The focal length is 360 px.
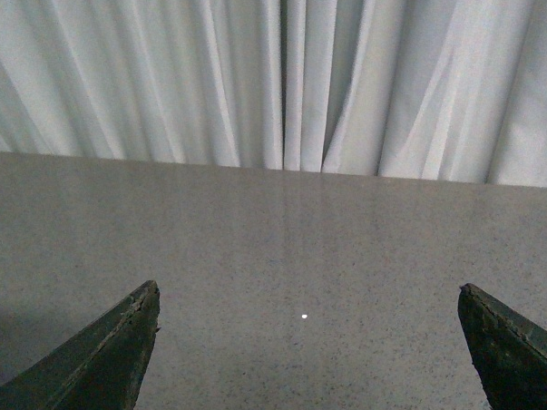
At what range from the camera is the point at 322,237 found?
0.511 m

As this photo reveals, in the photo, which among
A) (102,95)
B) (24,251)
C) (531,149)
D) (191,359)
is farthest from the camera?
(102,95)

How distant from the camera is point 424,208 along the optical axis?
559 mm

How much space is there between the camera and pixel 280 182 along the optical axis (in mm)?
657

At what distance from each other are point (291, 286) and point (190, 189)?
30.7cm

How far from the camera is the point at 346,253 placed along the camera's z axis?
1.564 feet

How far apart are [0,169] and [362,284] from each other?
0.758m

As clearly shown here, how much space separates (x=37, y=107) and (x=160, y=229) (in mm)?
437

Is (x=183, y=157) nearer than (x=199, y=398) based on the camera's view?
No

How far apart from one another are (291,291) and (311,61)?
355 millimetres

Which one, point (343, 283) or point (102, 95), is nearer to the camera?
point (343, 283)

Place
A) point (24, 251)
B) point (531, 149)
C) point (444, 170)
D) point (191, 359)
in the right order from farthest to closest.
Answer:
point (444, 170), point (531, 149), point (24, 251), point (191, 359)

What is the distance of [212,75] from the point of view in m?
0.625

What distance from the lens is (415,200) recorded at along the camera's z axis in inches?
22.89

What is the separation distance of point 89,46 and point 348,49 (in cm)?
46.9

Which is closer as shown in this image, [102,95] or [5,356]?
[5,356]

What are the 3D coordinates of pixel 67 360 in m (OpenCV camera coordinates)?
(-0.039, 0.030, 0.068)

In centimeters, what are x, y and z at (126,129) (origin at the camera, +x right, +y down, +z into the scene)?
(-30.7, -15.8, 76.1)

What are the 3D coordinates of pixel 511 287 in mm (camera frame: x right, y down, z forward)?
(275, 96, 407)

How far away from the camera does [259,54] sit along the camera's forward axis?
1.933 ft

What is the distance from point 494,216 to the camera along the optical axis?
530 millimetres

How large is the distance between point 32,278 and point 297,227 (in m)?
0.357

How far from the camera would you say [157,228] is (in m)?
0.548
